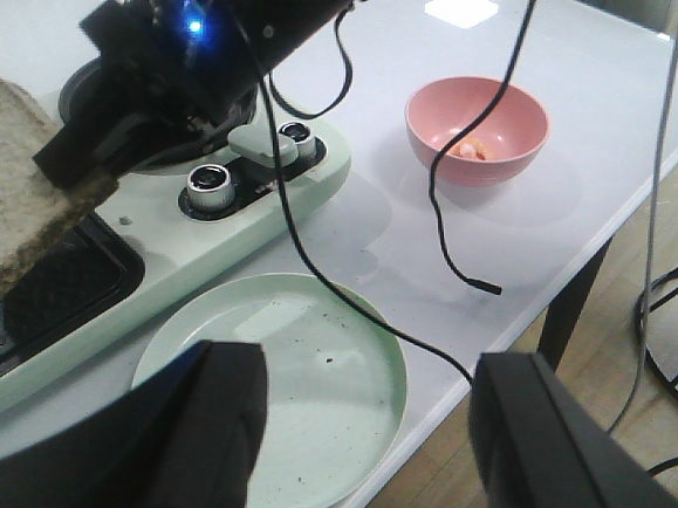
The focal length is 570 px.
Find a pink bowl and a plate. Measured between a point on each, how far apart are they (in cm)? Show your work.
Pink bowl: at (513, 134), depth ~ 57.6 cm
Plate: at (336, 368), depth ~ 41.8 cm
Gap across the image ~ 26.3 cm
Depth gap = 57.6 - 41.8 = 15.8 cm
Straight-line distance = sqrt(gap across the image**2 + depth gap**2) = sqrt(26.3**2 + 15.8**2) = 30.7 cm
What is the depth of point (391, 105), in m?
0.643
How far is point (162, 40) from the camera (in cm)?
26.7
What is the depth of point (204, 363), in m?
0.104
